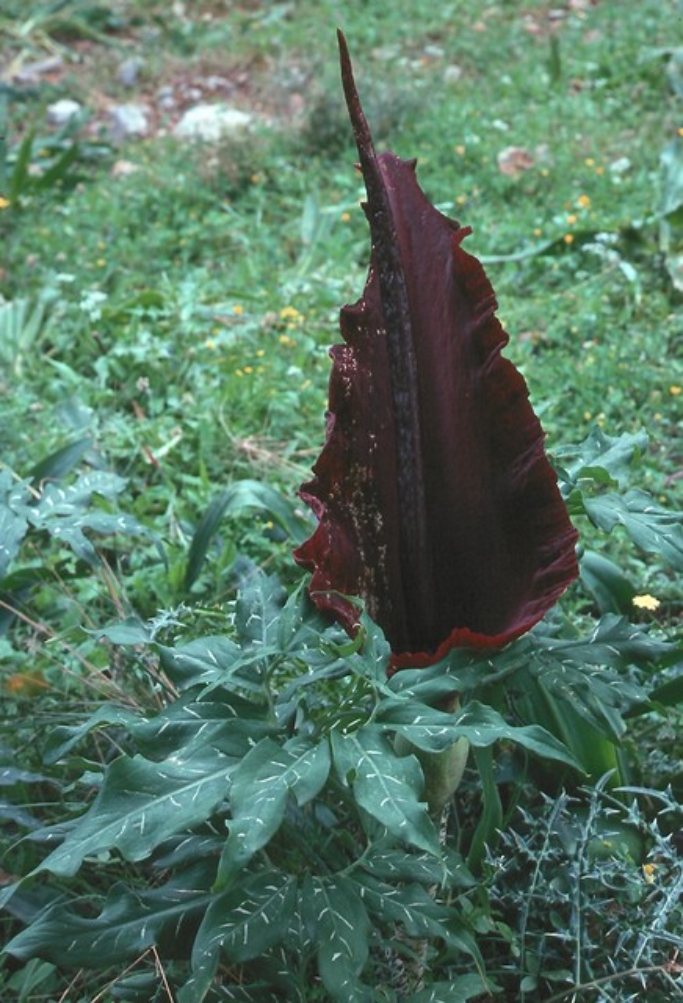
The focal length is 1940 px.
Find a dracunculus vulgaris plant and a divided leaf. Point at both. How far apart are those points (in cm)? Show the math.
Dracunculus vulgaris plant: pixel (433, 447), depth ≈ 127.5 cm
Divided leaf: pixel (144, 806), depth ≈ 117.7 cm
Gap across the image ≈ 28.4 cm
Depth gap = 127.5 − 117.7 = 9.8 cm
Total distance = √(gap across the image² + depth gap²) = √(28.4² + 9.8²) = 30.0 cm
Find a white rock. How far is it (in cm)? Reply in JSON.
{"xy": [210, 123], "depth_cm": 330.3}
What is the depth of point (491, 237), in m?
2.624
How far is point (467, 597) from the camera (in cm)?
129.7
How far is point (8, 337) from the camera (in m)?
2.408
